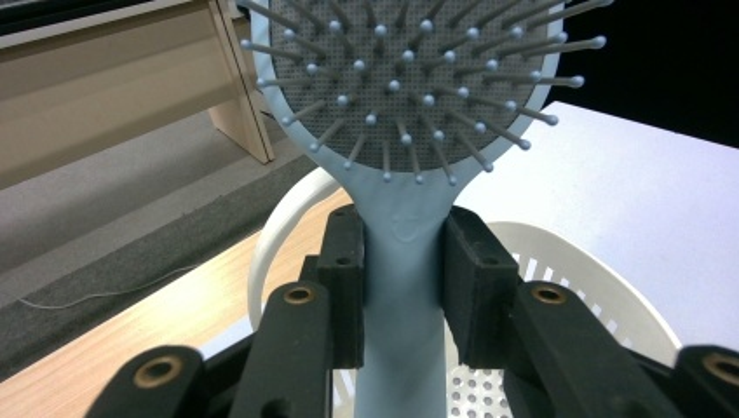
Comparing the surface at (96, 244) and the surface at (161, 157), the smaller distance from the camera belongs to the surface at (96, 244).
Checking the surface at (373, 129) against the surface at (734, 246), the one with less depth is the surface at (373, 129).
The distance from the camera to the surface at (58, 281) is 1.27m.
The picture puts the surface at (4, 289) at a depth of 1.26m.
The segment joining the surface at (96, 244) and the surface at (161, 157) has a length of 0.59m.
The distance between the lens and the surface at (349, 166) is 0.08m.
A string stretched from the surface at (349, 166) to the surface at (4, 289) would measure 1.72m.
The vector from the surface at (373, 129) to the surface at (58, 281) has a length of 1.60m.
